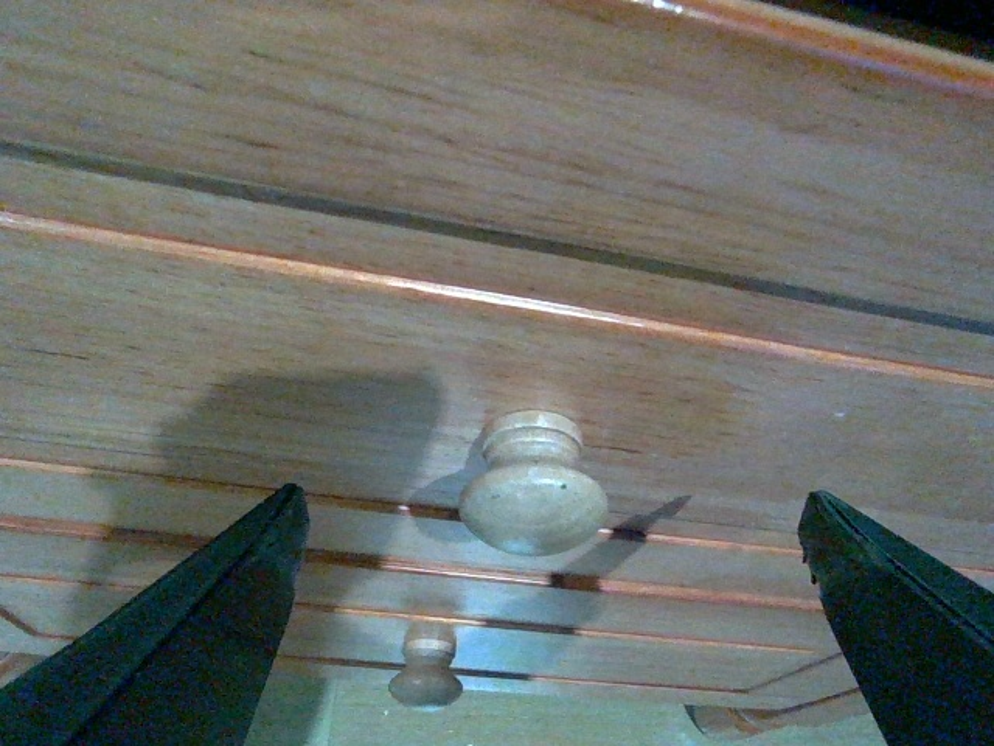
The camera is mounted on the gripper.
left or right for the drawer near (312,358)
left
How far across, left or right, is the small round knob near (531,487) from the jaws?
0.4 cm to the left
Vertically, in the gripper's view, how far is the small round knob near (531,487) from the jaws' center line?
1.1 cm up
in gripper-cam coordinates, is the drawer near (312,358) an up move or a down move?
up
